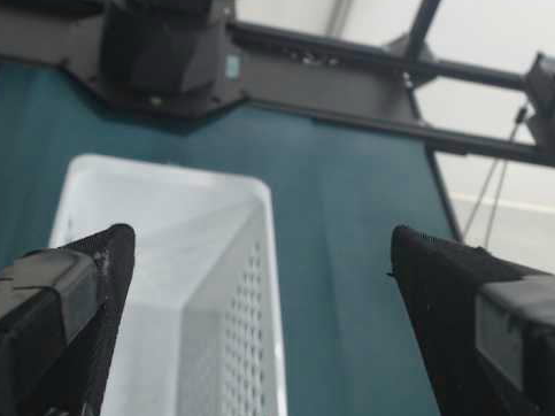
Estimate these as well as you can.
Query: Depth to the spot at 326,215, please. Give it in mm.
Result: It's 724 mm away.
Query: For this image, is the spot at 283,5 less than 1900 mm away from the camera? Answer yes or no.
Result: Yes
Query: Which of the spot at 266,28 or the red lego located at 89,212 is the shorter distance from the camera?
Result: I don't see the red lego anywhere in the frame.
